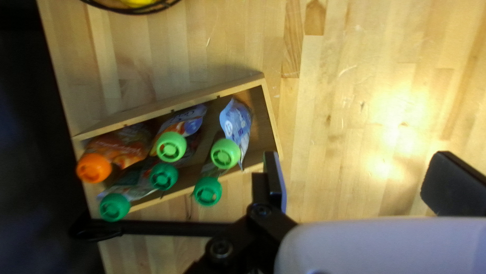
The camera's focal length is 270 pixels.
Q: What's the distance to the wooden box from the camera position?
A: 409mm, roughly.
